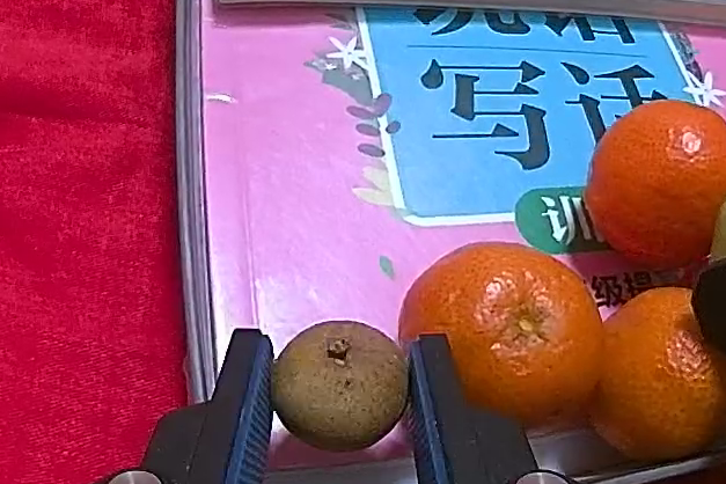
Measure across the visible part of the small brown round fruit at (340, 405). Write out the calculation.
Real size ≈ 2.2 cm
Edge pixels: (340, 321), (340, 452)
Size in pixels = 452 - 321 = 131 px
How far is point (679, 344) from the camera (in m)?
0.128
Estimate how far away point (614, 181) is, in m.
0.163
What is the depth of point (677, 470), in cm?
11.9
